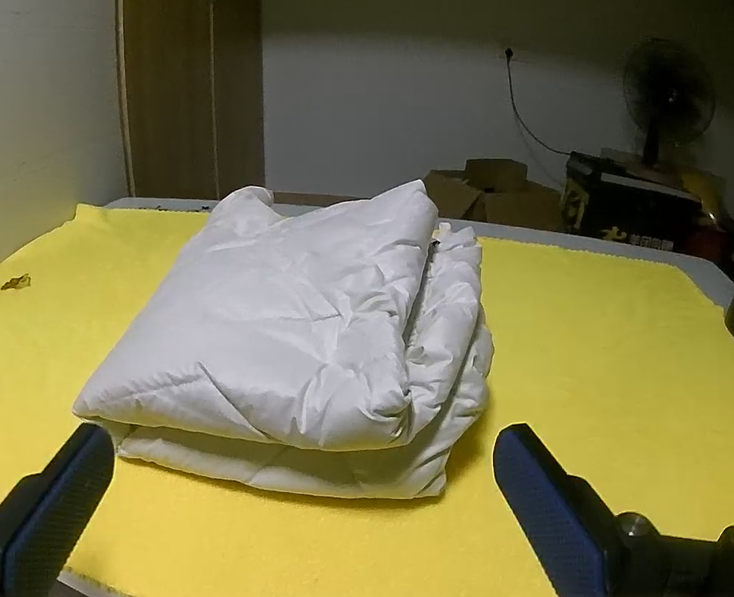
### Depth reading at the spot at pixel (626, 131), in centimeters? Return JSON.
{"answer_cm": 173.5}

### How far does the spot at pixel (619, 542) lie from the point of view of this shot, in centimeters? Return JSON.
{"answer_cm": 6.8}

### Depth check: which is nearer the camera, the spot at pixel (238, 91) or the spot at pixel (25, 378)? Return JSON.
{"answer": "spot at pixel (25, 378)"}

### How far is it from the spot at pixel (472, 410) over to the spot at pixel (238, 91), in centimeters? Return JSON.
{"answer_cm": 170.8}

### Give me the range from the camera to the spot at pixel (272, 242). Report lengths in centimeters. Return JSON.
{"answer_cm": 40.4}

### Guess how far the spot at pixel (489, 318) is from the lens. Report lengths in centimeters. Return JSON.
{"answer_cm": 59.1}

